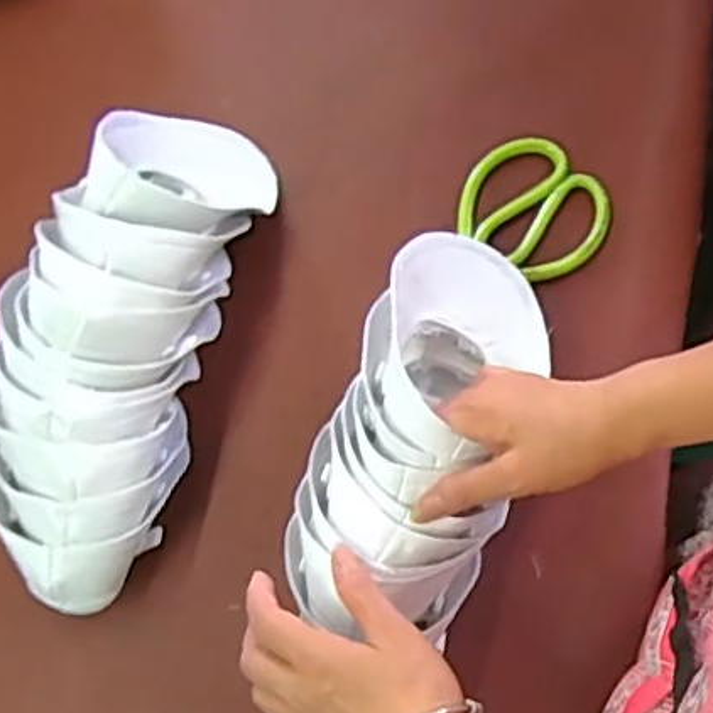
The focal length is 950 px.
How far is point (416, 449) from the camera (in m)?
0.55
